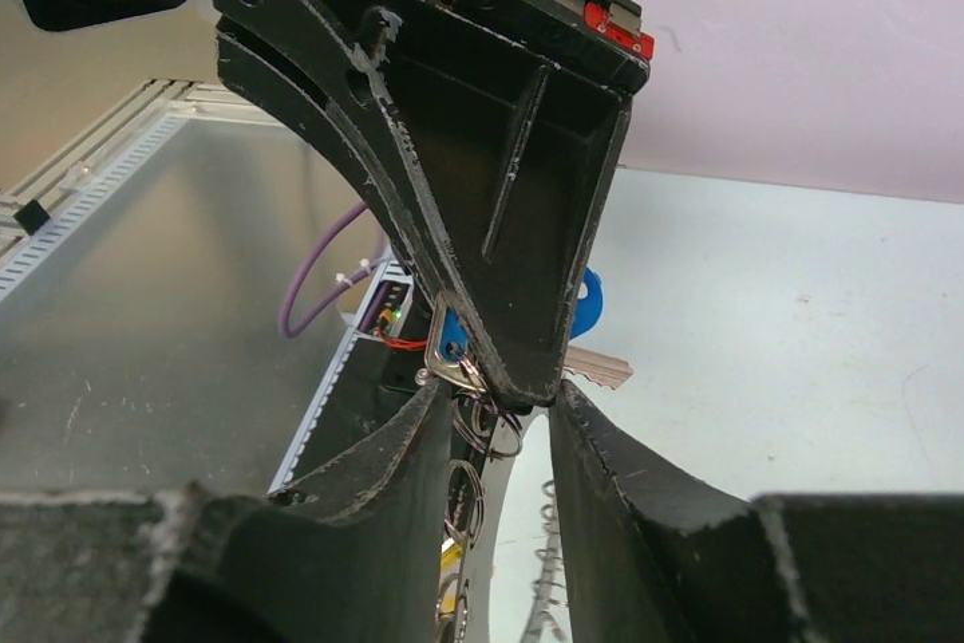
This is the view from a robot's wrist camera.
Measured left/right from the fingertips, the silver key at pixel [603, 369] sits 2.6 cm right.
